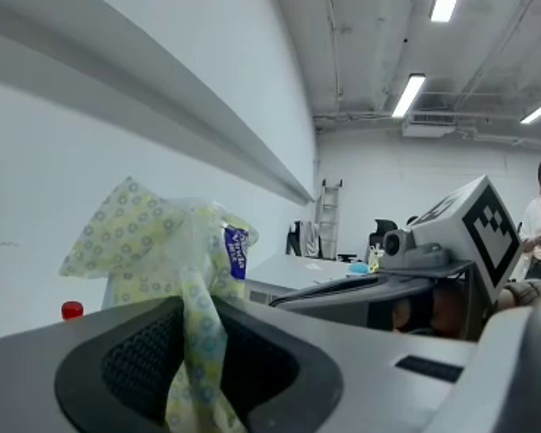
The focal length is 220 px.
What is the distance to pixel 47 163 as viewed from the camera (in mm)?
264

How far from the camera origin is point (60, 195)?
0.987 ft

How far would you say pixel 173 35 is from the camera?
349 millimetres

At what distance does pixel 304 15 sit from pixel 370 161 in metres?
3.523

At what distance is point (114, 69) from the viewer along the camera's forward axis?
37.0cm

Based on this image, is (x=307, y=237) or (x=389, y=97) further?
(x=389, y=97)

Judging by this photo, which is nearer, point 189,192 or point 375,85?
point 189,192

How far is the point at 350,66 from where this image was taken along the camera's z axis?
2.901 m

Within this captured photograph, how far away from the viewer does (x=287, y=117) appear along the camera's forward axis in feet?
5.026

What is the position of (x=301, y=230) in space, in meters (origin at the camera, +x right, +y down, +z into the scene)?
(0.382, 0.169, 2.801)

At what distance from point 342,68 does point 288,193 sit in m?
2.080

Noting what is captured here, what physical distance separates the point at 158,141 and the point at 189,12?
1.219ft

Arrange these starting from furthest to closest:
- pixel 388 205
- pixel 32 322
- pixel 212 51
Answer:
pixel 388 205, pixel 212 51, pixel 32 322

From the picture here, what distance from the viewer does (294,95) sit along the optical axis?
192.7 cm

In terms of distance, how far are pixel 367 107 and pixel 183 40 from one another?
14.961ft

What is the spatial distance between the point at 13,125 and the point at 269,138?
40.83 inches

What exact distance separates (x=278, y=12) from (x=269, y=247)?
81.71 inches

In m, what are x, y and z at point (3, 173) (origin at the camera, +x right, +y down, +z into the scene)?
(-0.429, -0.062, 0.185)

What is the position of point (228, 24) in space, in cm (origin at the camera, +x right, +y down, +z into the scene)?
(-9.5, -66.8, 60.6)

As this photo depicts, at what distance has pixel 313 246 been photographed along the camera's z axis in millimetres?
2826

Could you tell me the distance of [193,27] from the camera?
41.5 centimetres

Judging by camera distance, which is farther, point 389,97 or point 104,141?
point 389,97

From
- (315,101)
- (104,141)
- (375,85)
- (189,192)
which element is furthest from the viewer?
(315,101)
